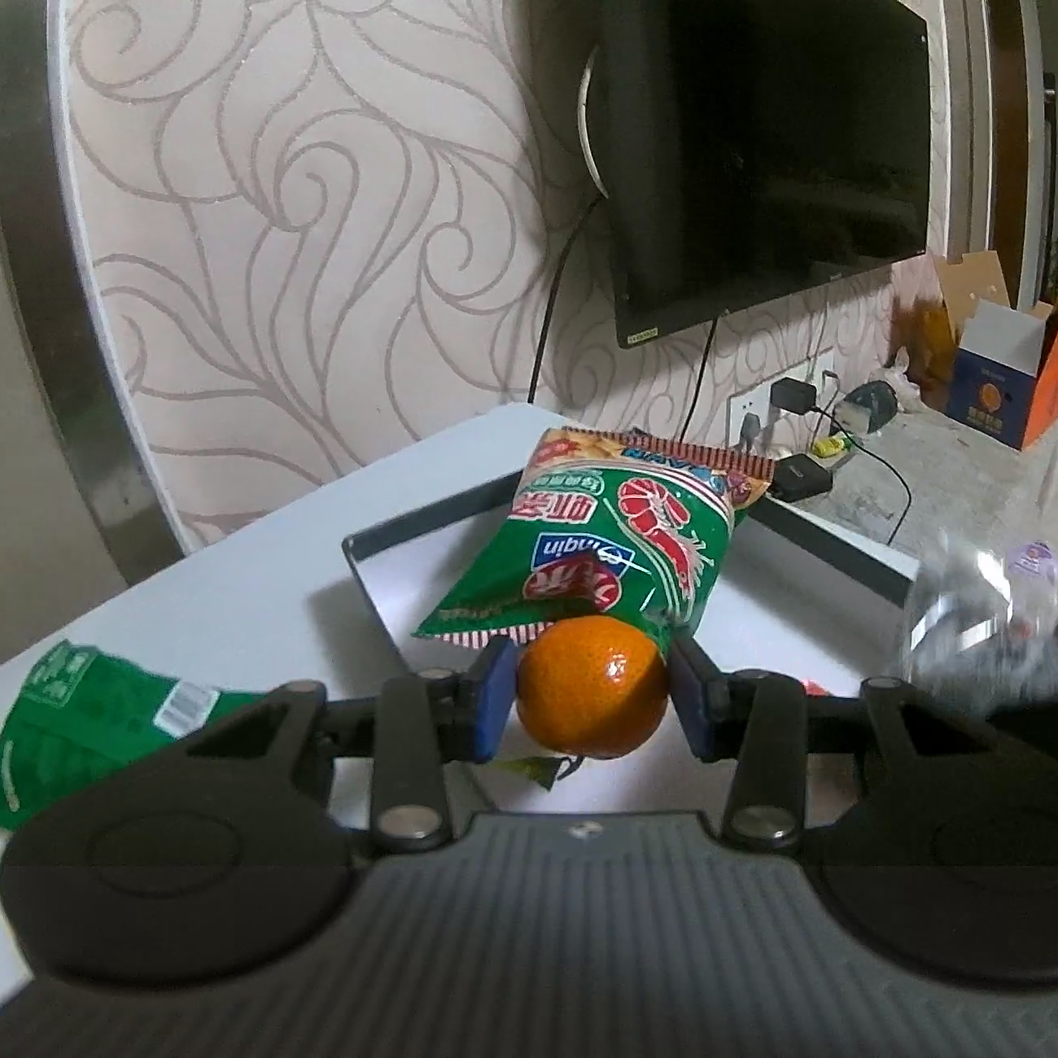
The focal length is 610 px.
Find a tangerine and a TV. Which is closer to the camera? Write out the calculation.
Tangerine: at (594, 681), depth ~ 13.7 cm
TV: at (757, 141), depth ~ 60.6 cm
Compare the depths: 13.7 < 60.6
Answer: tangerine
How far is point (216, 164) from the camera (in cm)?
34.3
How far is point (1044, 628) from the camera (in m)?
0.108
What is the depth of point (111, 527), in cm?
33.8
